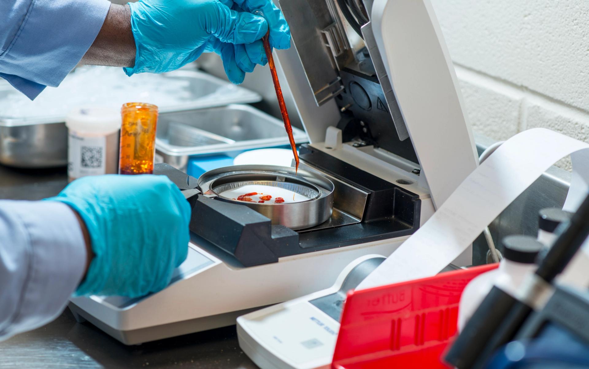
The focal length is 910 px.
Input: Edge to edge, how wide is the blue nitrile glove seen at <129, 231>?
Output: 3.3 inches
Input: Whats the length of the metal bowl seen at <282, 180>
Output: 4.5 inches
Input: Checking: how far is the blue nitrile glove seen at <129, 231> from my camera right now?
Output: 24.0 inches
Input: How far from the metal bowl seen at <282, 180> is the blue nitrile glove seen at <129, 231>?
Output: 8.4 inches
